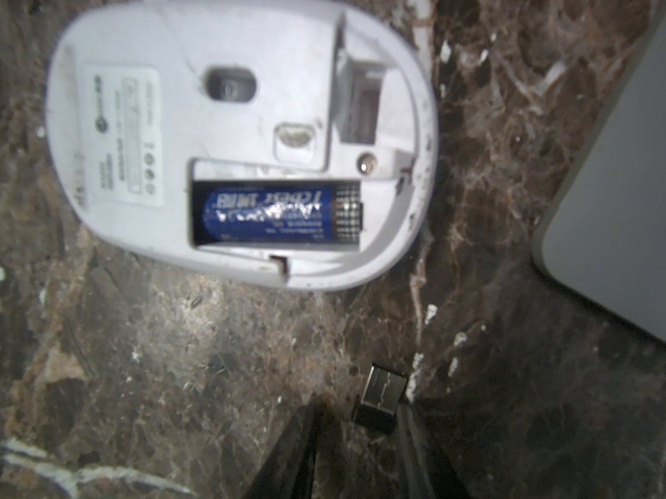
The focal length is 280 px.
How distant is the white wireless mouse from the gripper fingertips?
8.6 centimetres.
